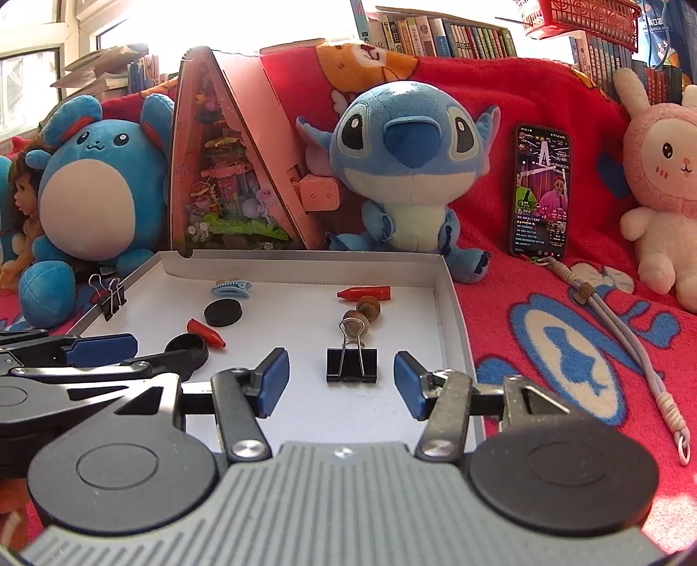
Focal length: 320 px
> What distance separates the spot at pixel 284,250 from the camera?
About 11.7 in.
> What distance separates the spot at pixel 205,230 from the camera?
About 13.0 in.
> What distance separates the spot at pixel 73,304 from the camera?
About 10.5 in.
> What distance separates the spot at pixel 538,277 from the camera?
About 11.7 in.
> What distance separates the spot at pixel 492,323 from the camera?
About 9.6 in.
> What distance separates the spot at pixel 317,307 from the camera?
About 10.8 in.
